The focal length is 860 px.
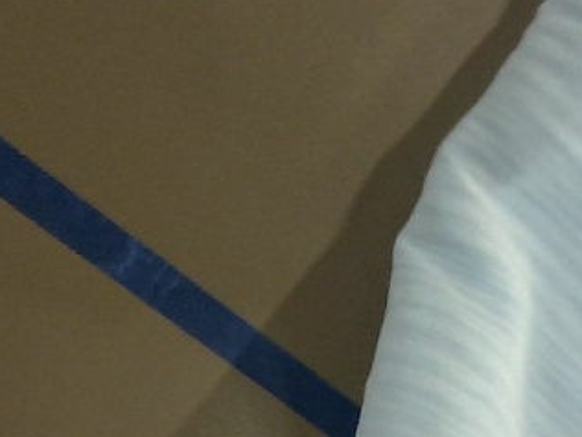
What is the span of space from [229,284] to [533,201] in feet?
0.225

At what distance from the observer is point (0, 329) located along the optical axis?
0.595 ft

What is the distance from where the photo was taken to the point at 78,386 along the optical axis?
186 millimetres

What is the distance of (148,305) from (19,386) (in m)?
0.032

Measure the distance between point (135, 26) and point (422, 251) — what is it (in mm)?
75

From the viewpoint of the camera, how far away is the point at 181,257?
18.4cm

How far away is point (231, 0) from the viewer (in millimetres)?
177

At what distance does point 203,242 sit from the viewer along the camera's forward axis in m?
0.185

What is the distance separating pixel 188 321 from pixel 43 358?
31 mm

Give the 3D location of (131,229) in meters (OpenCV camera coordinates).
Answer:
(-0.033, 0.002, 0.182)

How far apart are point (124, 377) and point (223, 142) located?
55 mm

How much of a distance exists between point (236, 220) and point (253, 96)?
26 mm

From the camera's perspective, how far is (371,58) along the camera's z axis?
0.601ft

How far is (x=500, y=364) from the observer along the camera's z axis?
0.586 feet

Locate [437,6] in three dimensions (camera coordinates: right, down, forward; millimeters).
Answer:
(31, -45, 183)

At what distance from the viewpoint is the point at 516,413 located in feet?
0.603

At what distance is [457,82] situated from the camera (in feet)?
0.612

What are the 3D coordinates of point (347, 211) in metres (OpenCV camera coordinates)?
(0.012, -0.002, 0.188)
